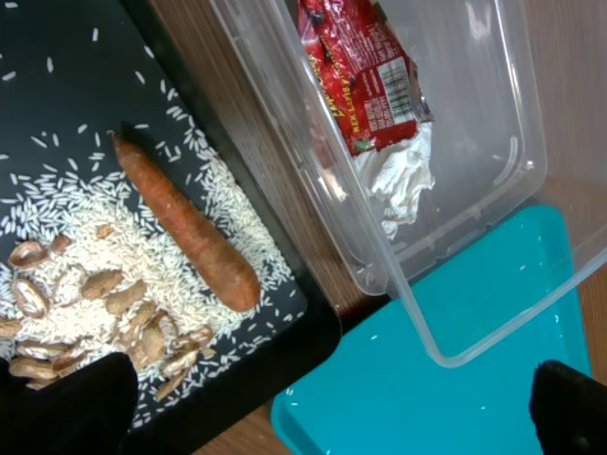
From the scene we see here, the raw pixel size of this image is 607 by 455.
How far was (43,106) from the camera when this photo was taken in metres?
0.22

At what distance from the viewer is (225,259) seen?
25.1cm

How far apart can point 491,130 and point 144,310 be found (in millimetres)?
277

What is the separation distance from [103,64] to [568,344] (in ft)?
1.65

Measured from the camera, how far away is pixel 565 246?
1.197 feet

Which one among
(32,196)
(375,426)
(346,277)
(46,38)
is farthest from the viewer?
(375,426)

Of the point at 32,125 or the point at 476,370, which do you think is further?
the point at 476,370

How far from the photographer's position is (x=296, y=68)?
18.3cm

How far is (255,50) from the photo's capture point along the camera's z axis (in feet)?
0.78

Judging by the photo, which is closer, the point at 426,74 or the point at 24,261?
the point at 24,261

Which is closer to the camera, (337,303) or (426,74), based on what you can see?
(426,74)

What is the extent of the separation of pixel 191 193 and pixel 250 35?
9.7cm

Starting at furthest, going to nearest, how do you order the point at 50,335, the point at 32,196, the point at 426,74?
the point at 426,74
the point at 50,335
the point at 32,196

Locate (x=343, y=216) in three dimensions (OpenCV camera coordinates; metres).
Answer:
(0.029, -0.008, 0.289)

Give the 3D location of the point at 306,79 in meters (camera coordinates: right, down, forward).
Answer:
(0.002, -0.062, 0.175)

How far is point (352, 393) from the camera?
0.35 m

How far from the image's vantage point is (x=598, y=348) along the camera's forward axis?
0.47 m

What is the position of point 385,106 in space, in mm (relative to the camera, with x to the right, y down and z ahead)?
(46, -67, 225)

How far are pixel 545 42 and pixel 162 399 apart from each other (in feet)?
1.19

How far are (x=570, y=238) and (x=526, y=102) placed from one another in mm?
141

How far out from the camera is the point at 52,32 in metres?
0.21

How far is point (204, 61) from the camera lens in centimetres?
23.5

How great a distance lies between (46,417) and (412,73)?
0.700 feet
